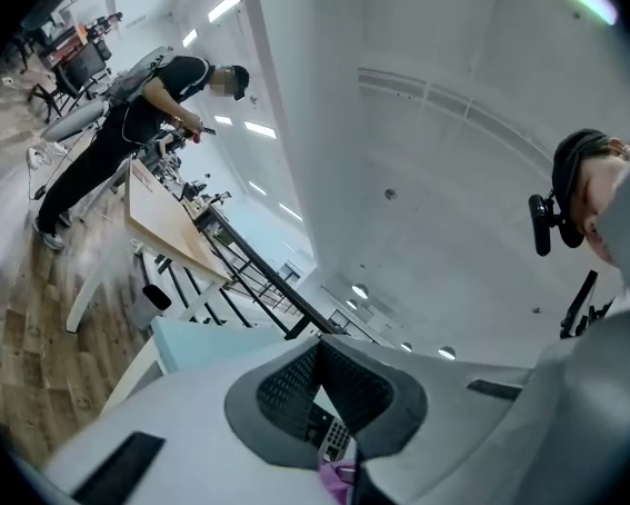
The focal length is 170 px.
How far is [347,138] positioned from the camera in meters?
2.342

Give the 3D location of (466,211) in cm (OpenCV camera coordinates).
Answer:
(244.1, -66.0, 208.9)

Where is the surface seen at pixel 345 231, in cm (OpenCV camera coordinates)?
(84.2, -58.1, 462.7)

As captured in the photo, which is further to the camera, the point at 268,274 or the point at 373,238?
the point at 373,238

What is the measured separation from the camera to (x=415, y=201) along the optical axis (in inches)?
107.41

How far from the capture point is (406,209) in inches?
117.38

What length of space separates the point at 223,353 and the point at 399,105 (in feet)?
9.926

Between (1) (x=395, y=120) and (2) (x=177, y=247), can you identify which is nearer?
(2) (x=177, y=247)

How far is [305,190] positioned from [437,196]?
7.314 feet

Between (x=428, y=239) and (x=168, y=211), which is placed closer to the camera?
(x=168, y=211)

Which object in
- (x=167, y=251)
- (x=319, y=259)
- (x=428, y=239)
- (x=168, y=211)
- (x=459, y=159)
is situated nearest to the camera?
(x=167, y=251)

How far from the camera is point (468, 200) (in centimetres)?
194.6

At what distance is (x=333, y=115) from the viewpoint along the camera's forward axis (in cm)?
187.9

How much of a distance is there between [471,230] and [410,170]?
1.488 m

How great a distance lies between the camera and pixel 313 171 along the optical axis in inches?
96.51

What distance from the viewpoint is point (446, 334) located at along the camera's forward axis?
4.441 meters

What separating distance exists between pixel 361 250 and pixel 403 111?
3.763m

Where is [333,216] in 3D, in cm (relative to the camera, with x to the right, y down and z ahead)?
(43.2, -83.5, 377.7)

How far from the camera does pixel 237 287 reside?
3.422 metres

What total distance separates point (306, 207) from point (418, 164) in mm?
2043

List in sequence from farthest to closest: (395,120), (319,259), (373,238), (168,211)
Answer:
(319,259), (373,238), (395,120), (168,211)

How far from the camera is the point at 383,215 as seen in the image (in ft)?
11.461

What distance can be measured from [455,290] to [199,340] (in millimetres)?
4749
